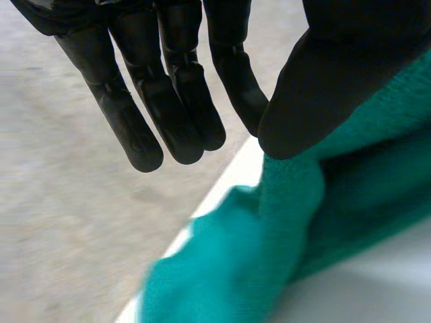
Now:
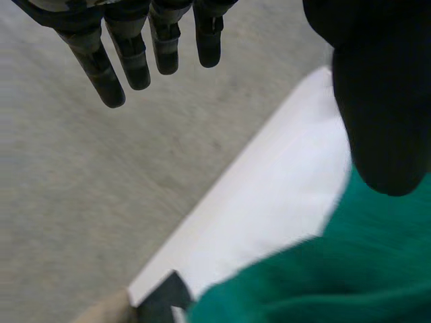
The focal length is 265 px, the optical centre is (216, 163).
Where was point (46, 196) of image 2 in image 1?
out of view
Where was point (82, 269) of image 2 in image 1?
out of view
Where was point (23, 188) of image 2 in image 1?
out of view
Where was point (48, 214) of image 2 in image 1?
out of view
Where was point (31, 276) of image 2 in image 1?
out of view
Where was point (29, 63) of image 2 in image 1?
out of view
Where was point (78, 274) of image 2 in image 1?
out of view
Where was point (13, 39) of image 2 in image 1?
out of view
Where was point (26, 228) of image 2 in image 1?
out of view
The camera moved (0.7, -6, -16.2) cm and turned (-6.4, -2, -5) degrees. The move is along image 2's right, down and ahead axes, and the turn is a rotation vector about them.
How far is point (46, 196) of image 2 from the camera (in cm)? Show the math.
Same point in image 1: out of view, so can't triangulate
Depth ≈ 59.2 cm
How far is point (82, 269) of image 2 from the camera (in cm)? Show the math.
Same point in image 1: out of view, so can't triangulate
Depth ≈ 60.7 cm
